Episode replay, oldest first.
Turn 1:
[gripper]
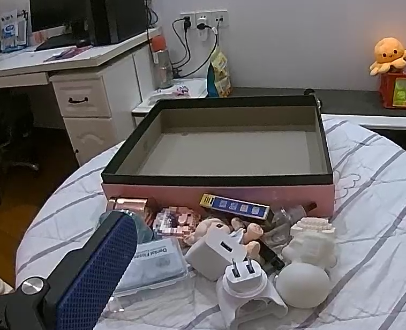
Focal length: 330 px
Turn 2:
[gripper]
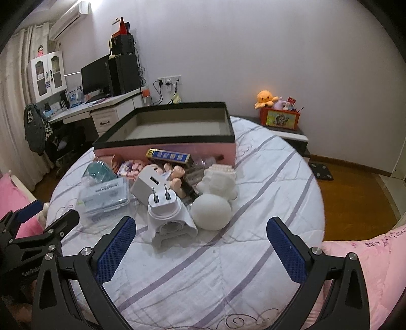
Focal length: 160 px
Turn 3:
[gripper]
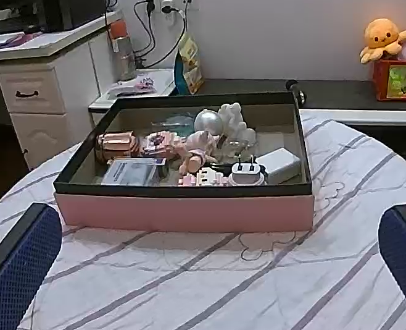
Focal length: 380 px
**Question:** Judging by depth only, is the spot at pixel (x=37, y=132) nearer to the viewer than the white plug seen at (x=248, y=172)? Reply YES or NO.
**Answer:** NO

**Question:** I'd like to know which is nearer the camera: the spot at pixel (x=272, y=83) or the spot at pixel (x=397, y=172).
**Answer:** The spot at pixel (x=397, y=172)

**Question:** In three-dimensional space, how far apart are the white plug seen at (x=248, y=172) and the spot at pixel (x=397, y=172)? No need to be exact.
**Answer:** 201 millimetres

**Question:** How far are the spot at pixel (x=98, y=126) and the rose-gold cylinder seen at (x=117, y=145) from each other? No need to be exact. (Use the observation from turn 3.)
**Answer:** 41 millimetres

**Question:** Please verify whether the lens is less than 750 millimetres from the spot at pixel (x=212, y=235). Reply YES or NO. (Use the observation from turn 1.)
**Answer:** YES

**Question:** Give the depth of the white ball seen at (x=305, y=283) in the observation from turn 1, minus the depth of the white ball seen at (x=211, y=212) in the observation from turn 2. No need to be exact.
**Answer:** 94 millimetres

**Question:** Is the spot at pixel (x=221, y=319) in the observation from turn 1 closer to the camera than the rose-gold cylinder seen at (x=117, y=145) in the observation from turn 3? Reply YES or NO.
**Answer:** YES

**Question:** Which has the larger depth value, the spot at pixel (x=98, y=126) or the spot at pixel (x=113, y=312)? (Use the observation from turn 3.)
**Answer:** The spot at pixel (x=98, y=126)

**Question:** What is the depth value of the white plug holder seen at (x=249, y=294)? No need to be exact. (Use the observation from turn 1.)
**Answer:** 251 millimetres

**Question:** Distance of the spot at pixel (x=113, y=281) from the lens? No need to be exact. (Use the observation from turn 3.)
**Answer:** 351 millimetres

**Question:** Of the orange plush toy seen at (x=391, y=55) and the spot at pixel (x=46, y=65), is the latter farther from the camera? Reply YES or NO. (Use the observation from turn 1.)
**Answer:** YES

